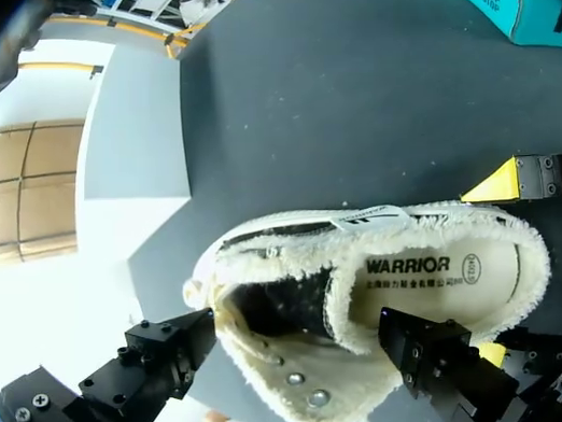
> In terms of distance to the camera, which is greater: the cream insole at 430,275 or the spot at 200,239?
spot at 200,239
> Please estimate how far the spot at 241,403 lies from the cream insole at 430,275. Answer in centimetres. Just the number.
32.3
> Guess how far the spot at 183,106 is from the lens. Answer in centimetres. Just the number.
30.5
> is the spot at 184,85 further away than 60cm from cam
Nope.
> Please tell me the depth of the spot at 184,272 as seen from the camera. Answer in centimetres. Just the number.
29.8
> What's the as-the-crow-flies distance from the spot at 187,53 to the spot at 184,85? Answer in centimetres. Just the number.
8.7
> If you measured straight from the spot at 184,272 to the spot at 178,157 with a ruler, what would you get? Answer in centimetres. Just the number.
16.0
